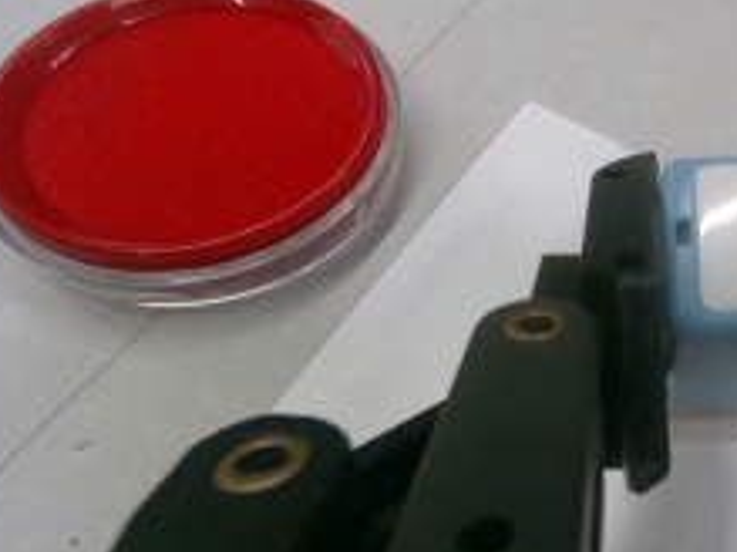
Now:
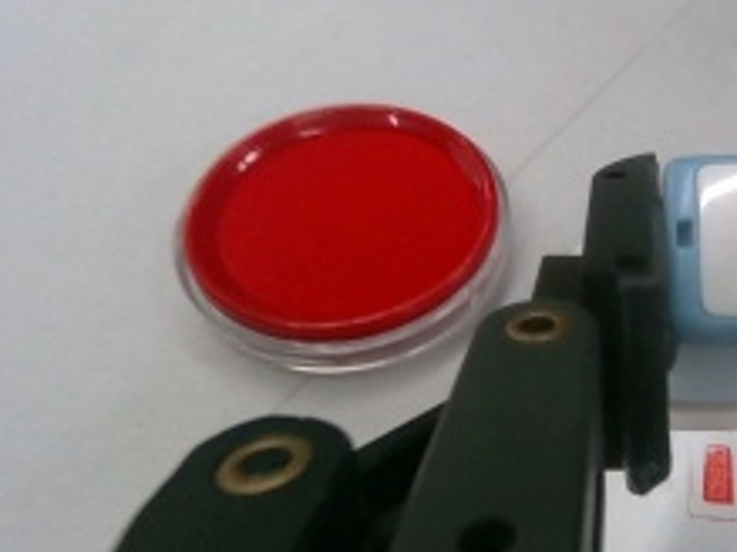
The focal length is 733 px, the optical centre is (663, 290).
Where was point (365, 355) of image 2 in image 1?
[224, 284]
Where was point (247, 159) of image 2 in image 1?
[57, 54]
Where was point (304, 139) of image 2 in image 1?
[129, 26]
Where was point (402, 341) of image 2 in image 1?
[271, 267]
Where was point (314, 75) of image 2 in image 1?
out of view
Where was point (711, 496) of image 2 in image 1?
hidden
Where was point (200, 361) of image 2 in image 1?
[14, 302]
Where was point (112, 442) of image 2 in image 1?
out of view
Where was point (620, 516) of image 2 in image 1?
hidden
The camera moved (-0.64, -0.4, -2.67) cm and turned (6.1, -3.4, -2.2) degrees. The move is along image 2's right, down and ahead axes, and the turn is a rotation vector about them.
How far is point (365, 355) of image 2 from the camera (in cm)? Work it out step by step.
Same point in image 1: (224, 284)
Lens distortion: small
With the camera's turn undone = (224, 284) rotated by (-6.1, 3.4, 2.2) degrees = (279, 346)
Disparity in x = 279 - 365 = -86 px
Pixels from centre = 279 - 663 = -384 px
Depth = (focal length × move right - pixels from centre × move ahead) / disparity = (733 × (-0.64) - (-384) × (-2.67)) / (-86) = (-469.12 - 1025.28) / (-86) = -1494.4 / (-86) = 17.4 cm
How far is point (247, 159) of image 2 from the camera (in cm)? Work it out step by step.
Same point in image 1: (57, 54)
Lens distortion: small
With the camera's turn undone = (57, 54) rotated by (-6.1, 3.4, 2.2) degrees = (150, 126)
Disparity in x = 150 - 247 = -97 px
Pixels from centre = 150 - 663 = -513 px
Depth = (focal length × move right - pixels from centre × move ahead) / disparity = (733 × (-0.64) - (-513) × (-2.67)) / (-97) = (-469.12 - 1369.71) / (-97) = -1838.83 / (-97) = 19.0 cm
